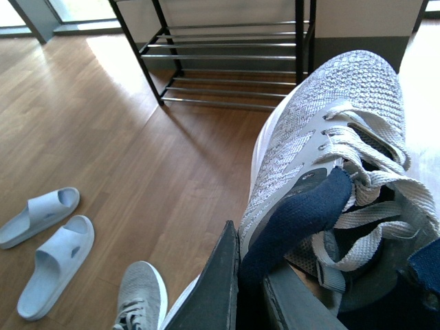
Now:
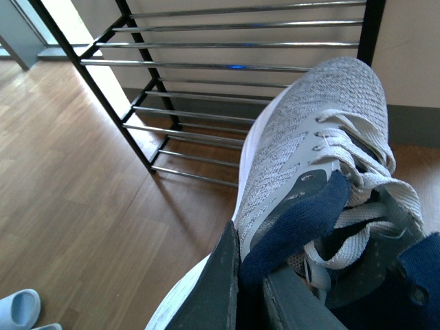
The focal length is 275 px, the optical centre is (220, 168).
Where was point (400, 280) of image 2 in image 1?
on the gripper
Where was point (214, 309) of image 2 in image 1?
on the gripper
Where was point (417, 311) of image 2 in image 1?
on the gripper
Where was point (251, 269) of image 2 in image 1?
on the gripper
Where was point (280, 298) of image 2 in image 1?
on the gripper
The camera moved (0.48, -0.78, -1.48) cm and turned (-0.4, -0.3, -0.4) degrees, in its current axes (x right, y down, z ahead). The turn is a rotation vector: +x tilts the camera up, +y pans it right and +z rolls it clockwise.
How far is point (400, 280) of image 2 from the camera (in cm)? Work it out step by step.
Match in image 1: it moves with the camera, so can't triangulate
Depth: about 8.9 cm
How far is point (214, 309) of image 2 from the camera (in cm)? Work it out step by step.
Match in image 1: it moves with the camera, so can't triangulate
Depth: about 6.0 cm
